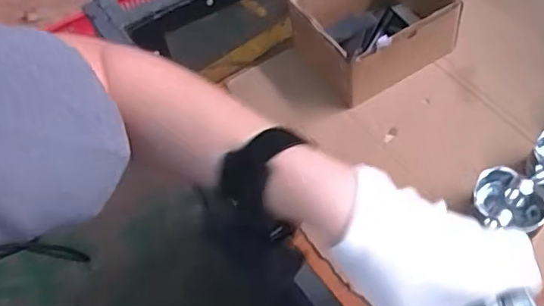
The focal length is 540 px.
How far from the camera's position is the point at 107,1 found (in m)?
0.68

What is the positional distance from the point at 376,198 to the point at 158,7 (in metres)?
0.43

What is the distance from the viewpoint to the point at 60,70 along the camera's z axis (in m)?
0.31

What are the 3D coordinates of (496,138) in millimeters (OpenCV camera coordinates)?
(304, -18, 683)

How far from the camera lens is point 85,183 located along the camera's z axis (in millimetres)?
310

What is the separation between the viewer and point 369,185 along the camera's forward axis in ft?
1.07

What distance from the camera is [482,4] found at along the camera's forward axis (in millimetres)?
802

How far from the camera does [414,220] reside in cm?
33.2

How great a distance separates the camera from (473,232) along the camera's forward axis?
34.4 cm

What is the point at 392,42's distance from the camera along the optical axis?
67.1 centimetres

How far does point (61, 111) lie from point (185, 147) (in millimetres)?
77

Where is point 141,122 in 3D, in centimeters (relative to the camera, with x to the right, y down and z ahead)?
(-7.7, -2.0, 35.4)

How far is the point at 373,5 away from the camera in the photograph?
82.0cm

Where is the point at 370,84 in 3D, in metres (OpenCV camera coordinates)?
(0.137, -0.094, 0.723)

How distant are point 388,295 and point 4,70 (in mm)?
227

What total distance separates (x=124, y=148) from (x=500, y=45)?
0.64 meters
